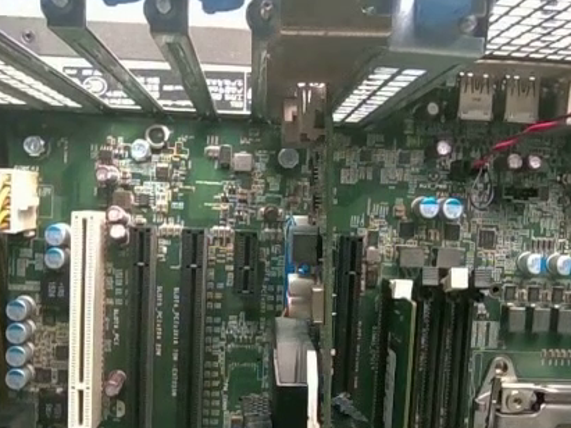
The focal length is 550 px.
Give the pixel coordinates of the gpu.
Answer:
[292,405]

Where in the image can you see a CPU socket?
(559, 427)

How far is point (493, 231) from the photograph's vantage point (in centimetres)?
22.5

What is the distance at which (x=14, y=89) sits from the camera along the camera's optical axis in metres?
0.17

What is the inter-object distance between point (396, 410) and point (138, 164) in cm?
14.0

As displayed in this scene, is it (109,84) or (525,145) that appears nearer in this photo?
(109,84)

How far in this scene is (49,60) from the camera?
0.462 feet

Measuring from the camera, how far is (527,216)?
22.6cm

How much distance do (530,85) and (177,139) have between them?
0.14 m

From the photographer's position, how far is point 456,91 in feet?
0.69

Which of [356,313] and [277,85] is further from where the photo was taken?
[356,313]

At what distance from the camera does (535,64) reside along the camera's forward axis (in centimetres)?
19.1

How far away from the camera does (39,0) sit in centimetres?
10.8

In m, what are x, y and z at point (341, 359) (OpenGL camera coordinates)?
(0.022, -0.059, -0.219)

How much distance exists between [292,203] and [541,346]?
12.0cm

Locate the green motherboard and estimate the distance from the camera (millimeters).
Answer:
(482, 196), 224 millimeters

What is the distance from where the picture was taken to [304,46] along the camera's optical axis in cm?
11.2

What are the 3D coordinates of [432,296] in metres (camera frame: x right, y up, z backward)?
(0.058, -0.033, -0.216)

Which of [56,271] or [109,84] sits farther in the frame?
[56,271]
